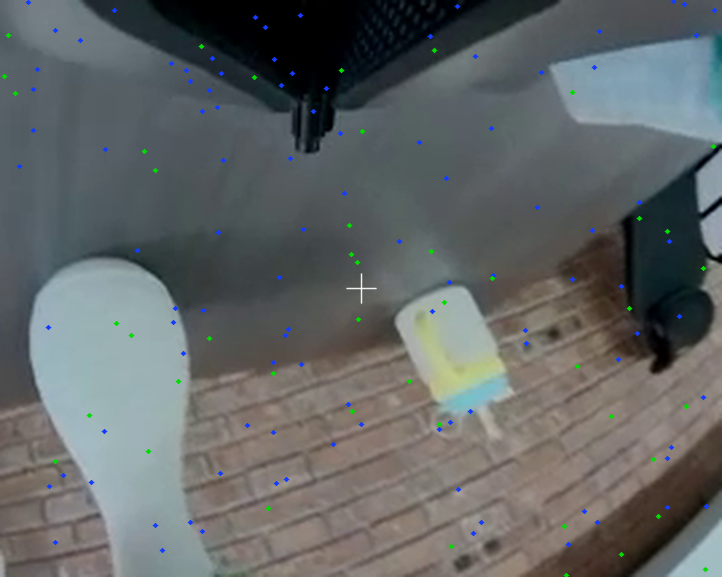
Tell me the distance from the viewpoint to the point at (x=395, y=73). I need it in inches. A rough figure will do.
4
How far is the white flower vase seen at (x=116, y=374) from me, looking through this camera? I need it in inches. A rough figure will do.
8
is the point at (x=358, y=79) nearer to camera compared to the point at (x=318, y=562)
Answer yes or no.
Yes
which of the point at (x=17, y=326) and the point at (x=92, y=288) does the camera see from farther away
point at (x=17, y=326)
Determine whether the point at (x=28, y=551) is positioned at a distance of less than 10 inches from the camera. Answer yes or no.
No
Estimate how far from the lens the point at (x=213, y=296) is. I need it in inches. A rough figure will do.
13
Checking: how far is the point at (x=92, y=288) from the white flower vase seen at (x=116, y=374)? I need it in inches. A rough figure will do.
2
